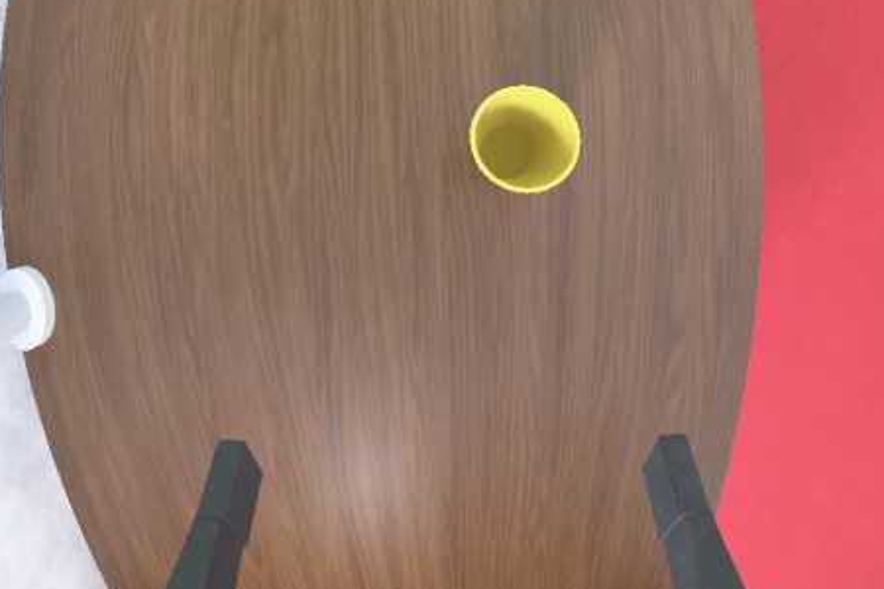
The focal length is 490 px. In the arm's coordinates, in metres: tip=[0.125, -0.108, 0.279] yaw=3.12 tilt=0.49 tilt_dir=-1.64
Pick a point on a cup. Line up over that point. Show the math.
Cup: at (525, 138)
Where the gripper would land: (440, 280)
Error right in the image ≈ 0.070 m
Error up in the image ≈ 0.121 m
Image right, in the arm's axes = (cos(yaw), sin(yaw)) = (cos(3.12), sin(3.12)) = (-1.000, 0.022)
Image up, in the arm's axes = (-sin(yaw), cos(yaw)) = (-0.022, -1.000)
Move = error right × image right + error up × image up = 0.070 × (-1.000, 0.022) + 0.121 × (-0.022, -1.000) = (-0.073, -0.119) m
Goal = tip + move = (0.125, -0.108) + (-0.073, -0.119) = (0.052, -0.227) m
Distance to move = √((-0.073)² + (-0.119)²) = 0.140 m
Lined up to begin with (within 0.02 m)? 0.140 ≥ 0.02, so no
